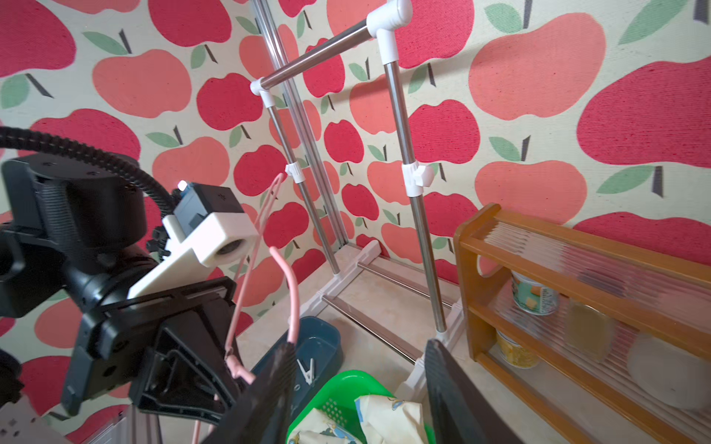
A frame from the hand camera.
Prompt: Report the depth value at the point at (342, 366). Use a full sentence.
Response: The point at (342, 366) appears at a camera distance of 59.7 centimeters.

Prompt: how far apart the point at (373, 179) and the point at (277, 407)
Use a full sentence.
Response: As the crow flies, the point at (373, 179) to the point at (277, 407) is 72.1 centimeters.

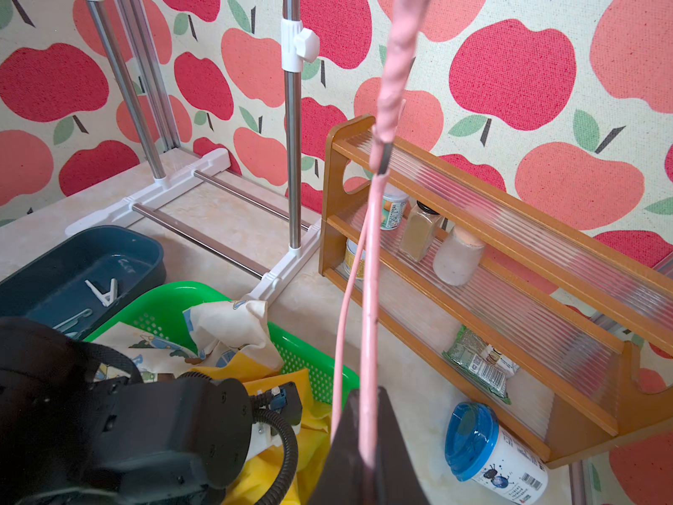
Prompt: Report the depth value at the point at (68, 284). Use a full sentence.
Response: The point at (68, 284) appears at a camera distance of 55.1 centimeters.

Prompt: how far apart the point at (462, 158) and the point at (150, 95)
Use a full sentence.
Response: As the crow flies, the point at (462, 158) to the point at (150, 95) is 81.1 centimeters.

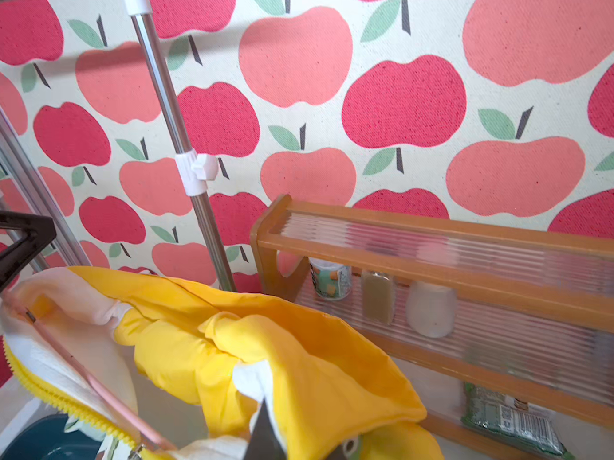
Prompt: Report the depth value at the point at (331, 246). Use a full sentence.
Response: The point at (331, 246) appears at a camera distance of 37.3 centimeters.

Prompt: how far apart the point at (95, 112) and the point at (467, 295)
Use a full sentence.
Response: As the crow flies, the point at (95, 112) to the point at (467, 295) is 70.2 centimeters.

